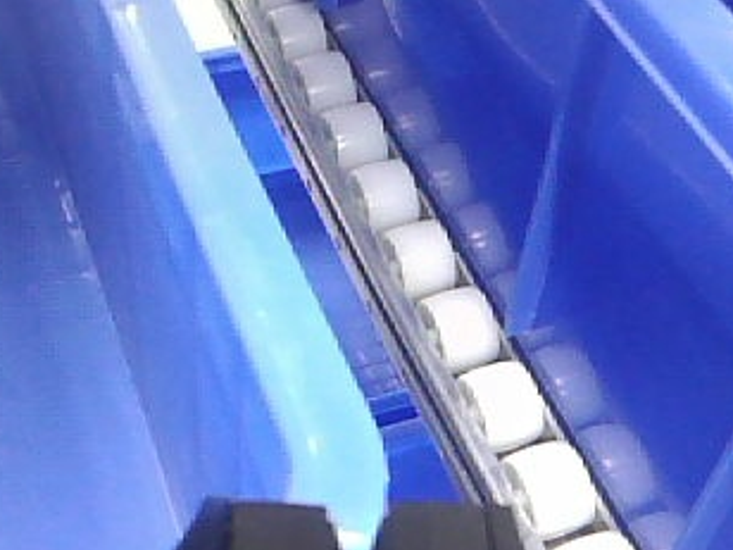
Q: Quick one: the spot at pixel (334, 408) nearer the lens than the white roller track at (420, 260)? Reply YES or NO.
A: YES
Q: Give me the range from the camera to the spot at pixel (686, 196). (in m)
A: Maybe 0.289 m.
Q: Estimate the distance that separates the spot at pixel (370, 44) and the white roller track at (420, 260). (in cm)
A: About 10.4 cm, straight-line.
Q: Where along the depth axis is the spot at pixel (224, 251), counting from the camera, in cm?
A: Depth: 22.0 cm.
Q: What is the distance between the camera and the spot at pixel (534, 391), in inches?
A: Approximately 16.6 in.
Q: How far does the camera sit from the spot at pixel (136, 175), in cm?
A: Looks like 29.0 cm.
